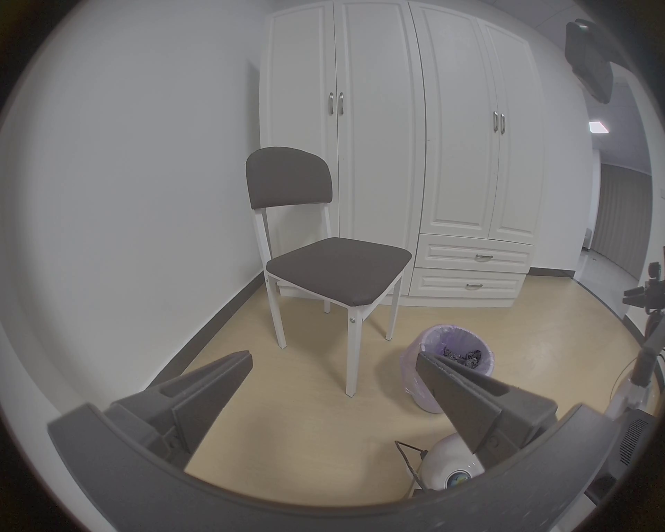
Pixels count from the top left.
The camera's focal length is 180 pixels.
In this picture, how far from the camera is the spot at (469, 283)?
878mm

how far away is the spot at (382, 316) from the camera in this shot
949mm

depth from camera for the spot at (317, 231)
911mm

Find the distance between the spot at (418, 397) and the camera.
450mm

How far is the spot at (242, 238) from me, looking through this camera?
1041mm

How far off is the spot at (377, 385) from whoever took this picture?
580mm

Depth reading at the spot at (191, 165)?
600mm

I need the actual distance from the spot at (418, 397) to the spot at (191, 165), not the on-screen one.
1248mm

